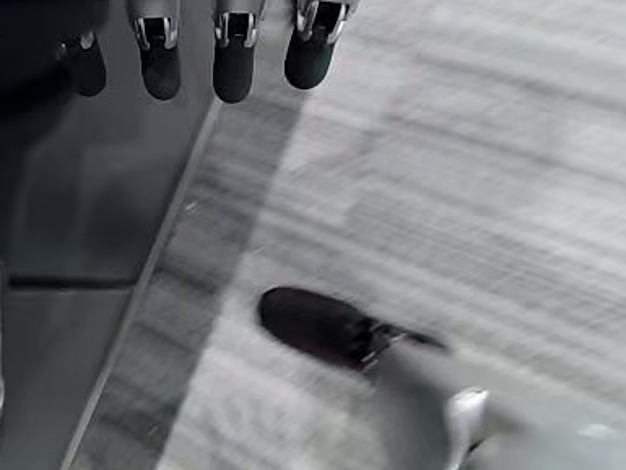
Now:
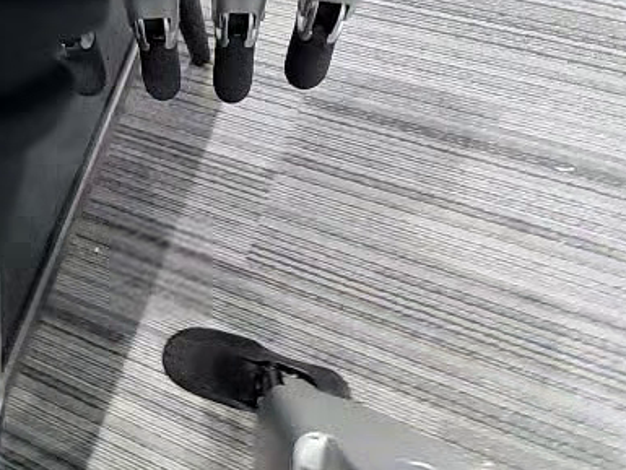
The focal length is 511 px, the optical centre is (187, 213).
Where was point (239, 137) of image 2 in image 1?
[338, 97]
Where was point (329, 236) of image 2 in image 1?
[436, 201]
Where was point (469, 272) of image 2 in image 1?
[594, 242]
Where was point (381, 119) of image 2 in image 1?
[499, 79]
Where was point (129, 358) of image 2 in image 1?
[220, 313]
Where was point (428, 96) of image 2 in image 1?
[552, 56]
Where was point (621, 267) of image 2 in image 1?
out of view
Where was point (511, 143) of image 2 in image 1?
out of view
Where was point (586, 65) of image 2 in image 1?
out of view
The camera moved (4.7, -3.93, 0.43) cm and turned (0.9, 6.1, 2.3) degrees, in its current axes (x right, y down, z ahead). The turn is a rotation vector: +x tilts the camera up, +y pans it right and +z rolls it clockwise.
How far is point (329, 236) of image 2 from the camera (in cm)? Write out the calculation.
Same point in image 1: (436, 201)
Lens distortion: small
With the camera's turn undone = (436, 201) rotated by (-0.9, -6.1, -2.3) degrees = (371, 201)
Disparity in x = 371 - 329 = 42 px
Pixels from centre = 371 - 187 = 184 px
Depth = (focal length * move right - pixels from centre * move ahead) / disparity = (511 * 4.7 - 184 * 0.43) / 42 = (2401.7 - 79.12) / 42 = 2322.58 / 42 = 55.3 cm
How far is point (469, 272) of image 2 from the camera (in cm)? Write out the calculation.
Same point in image 1: (594, 242)
Lens distortion: small
With the camera's turn undone = (594, 242) rotated by (-0.9, -6.1, -2.3) degrees = (513, 234)
Disparity in x = 513 - 469 = 44 px
Pixels from centre = 513 - 187 = 326 px
Depth = (focal length * move right - pixels from centre * move ahead) / disparity = (511 * 4.7 - 326 * 0.43) / 44 = (2401.7 - 140.18) / 44 = 2261.52 / 44 = 51.4 cm
